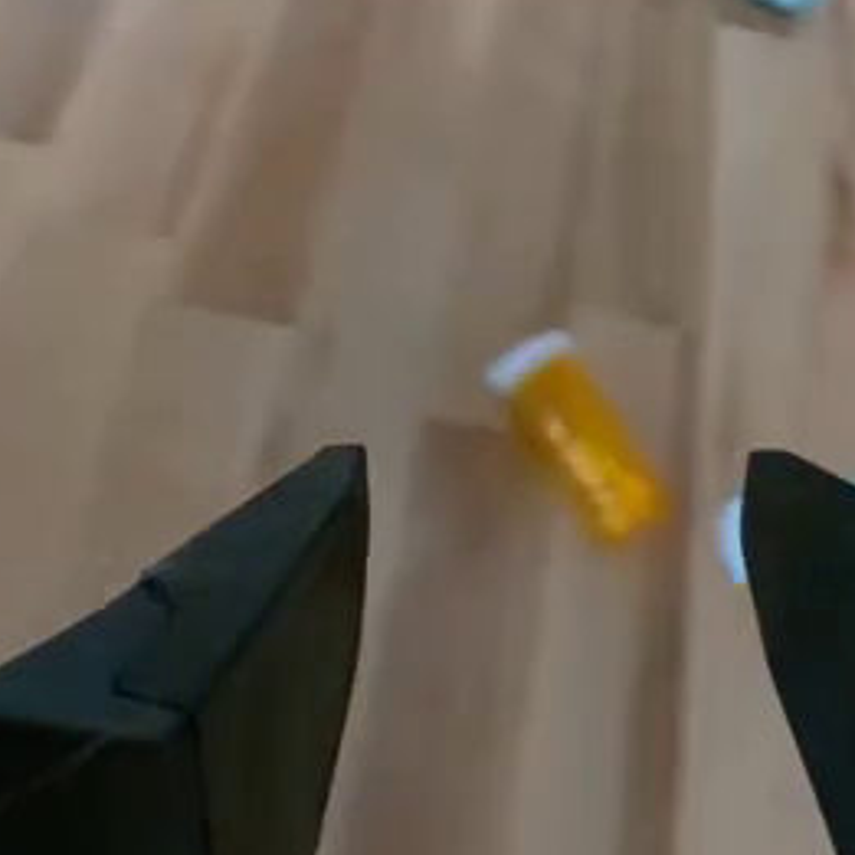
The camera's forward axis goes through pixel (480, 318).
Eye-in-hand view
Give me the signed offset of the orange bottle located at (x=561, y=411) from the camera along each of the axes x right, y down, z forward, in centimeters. (2.5, 2.8, 31.8)
